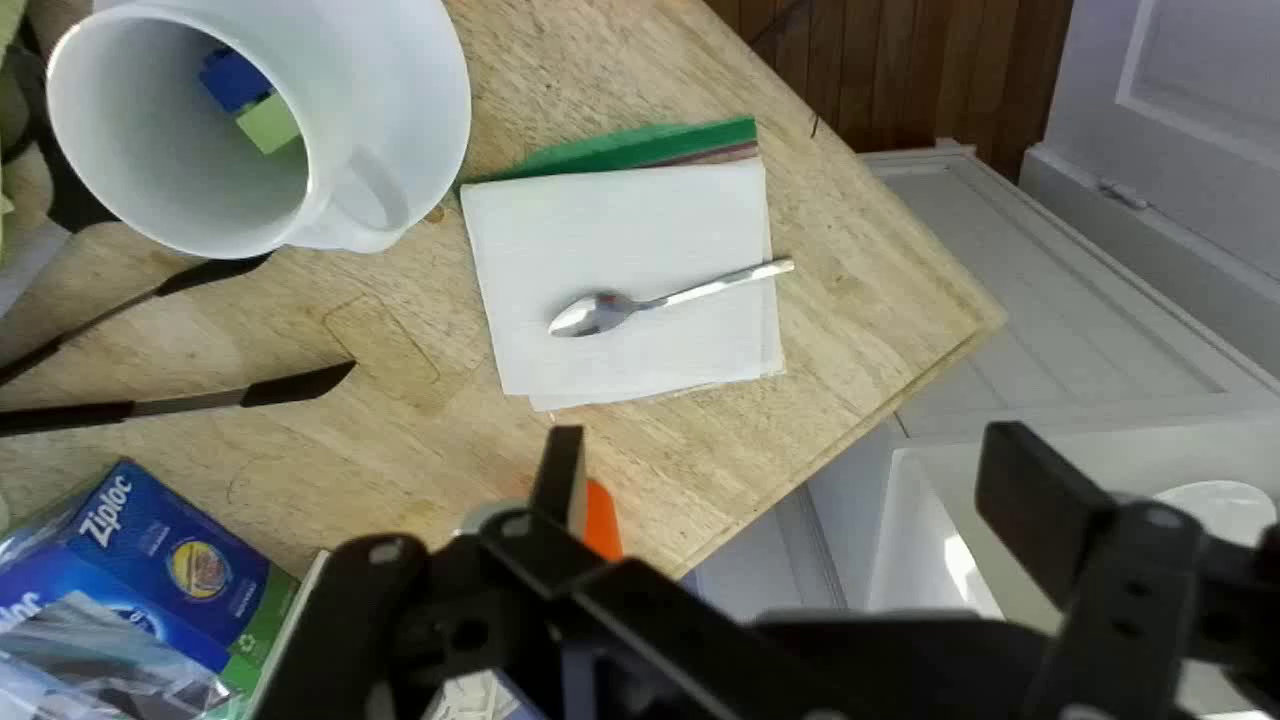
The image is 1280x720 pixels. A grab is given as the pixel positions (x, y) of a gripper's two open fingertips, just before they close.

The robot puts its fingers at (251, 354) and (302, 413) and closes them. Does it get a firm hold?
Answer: Yes

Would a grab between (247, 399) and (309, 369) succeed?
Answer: No

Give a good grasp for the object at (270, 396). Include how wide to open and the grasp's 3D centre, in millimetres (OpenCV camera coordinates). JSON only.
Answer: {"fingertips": [[277, 348], [306, 416]], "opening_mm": 52, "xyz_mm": [-223, 11, 462]}

